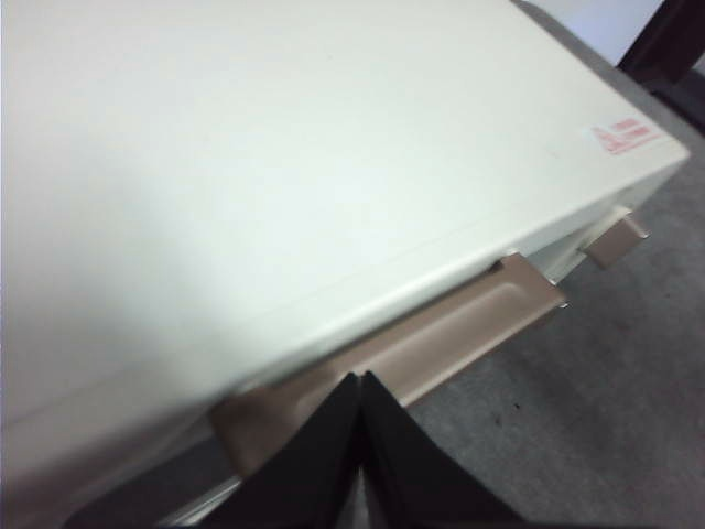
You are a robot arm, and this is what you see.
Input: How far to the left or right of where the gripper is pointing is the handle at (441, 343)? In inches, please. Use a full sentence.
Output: The left-right offset of the handle at (441, 343) with respect to the end effector is 1.0 inches right.
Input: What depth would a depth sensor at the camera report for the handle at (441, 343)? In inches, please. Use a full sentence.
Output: In this image, the depth of the handle at (441, 343) is roughly 6.7 inches.
